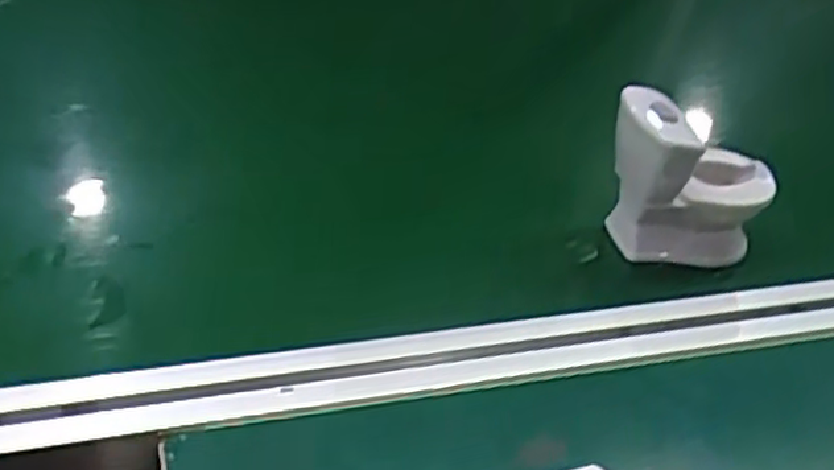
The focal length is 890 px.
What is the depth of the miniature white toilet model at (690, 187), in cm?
54.8
